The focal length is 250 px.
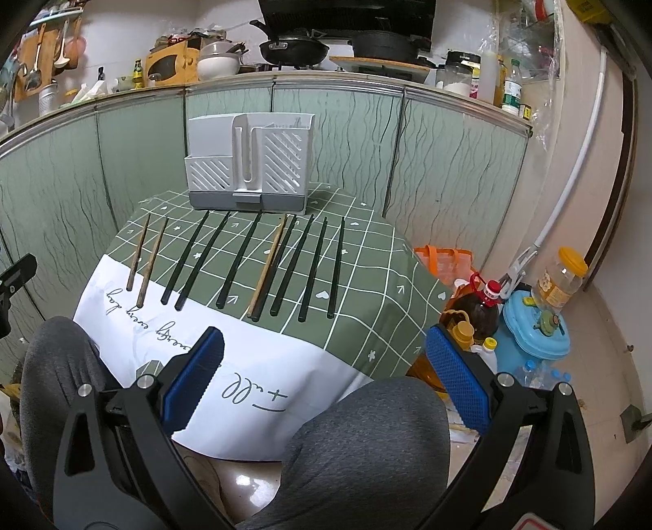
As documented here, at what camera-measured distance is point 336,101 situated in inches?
27.58

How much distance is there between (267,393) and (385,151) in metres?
0.766

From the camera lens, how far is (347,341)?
0.262 meters

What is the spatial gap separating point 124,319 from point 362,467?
11.58 inches

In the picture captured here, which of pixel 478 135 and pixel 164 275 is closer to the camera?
pixel 164 275

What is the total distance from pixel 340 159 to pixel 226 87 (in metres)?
0.545

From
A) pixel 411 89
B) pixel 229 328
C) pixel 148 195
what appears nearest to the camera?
pixel 229 328

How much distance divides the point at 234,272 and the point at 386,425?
0.255 metres

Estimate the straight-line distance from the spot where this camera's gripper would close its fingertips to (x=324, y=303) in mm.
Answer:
163

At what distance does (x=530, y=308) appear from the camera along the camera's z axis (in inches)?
22.61

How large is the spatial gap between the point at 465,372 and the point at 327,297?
23.1 cm

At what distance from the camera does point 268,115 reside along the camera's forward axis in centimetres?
42.0

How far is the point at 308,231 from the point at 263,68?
120.3 cm

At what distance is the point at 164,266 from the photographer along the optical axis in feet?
1.018

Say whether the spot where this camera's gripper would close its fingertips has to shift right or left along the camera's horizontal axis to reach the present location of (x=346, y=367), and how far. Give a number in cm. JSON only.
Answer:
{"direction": "right", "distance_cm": 2.5}

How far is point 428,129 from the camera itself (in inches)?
25.71

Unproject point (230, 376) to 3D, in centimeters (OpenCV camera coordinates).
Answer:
(-8.5, 10.7, 20.2)

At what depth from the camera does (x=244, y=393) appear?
19.6cm

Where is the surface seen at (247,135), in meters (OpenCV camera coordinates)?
(-0.131, -0.214, 0.381)

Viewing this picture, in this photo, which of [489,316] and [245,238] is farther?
[489,316]

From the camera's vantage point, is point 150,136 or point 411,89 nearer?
point 411,89

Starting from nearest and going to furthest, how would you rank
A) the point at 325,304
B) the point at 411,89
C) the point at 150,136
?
the point at 325,304, the point at 411,89, the point at 150,136

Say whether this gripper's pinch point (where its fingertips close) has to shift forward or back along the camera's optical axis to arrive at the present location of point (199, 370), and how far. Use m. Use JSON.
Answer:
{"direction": "back", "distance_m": 0.048}

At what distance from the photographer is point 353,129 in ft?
2.423

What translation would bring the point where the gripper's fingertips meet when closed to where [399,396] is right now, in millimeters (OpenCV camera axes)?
(66, 84, 62)

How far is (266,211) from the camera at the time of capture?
0.461 meters

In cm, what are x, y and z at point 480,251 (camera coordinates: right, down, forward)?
(58.8, -3.4, 81.0)
